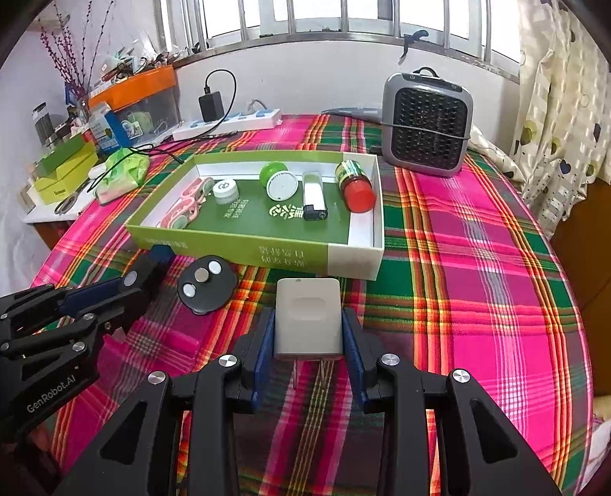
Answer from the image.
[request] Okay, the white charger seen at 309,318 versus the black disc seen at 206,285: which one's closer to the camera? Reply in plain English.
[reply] Looks like the white charger.
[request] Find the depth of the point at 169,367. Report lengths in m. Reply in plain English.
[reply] It's about 0.134 meters away.
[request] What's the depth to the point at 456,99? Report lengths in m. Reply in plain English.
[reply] The depth is 0.198 meters.
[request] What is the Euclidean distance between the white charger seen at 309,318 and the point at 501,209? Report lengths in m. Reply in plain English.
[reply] 0.297 meters or so.
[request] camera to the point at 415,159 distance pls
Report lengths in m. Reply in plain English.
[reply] Roughly 0.269 meters from the viewpoint.
